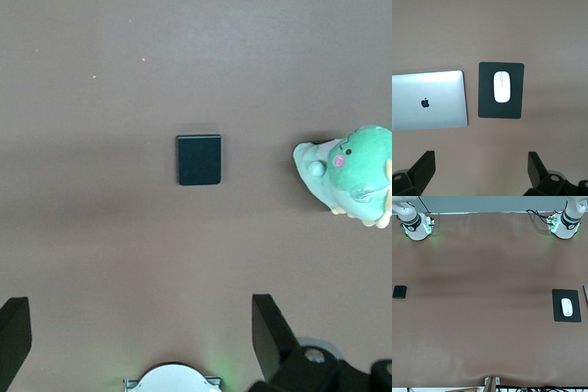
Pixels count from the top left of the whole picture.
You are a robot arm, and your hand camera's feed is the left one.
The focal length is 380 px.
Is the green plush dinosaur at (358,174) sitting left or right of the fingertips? Right!
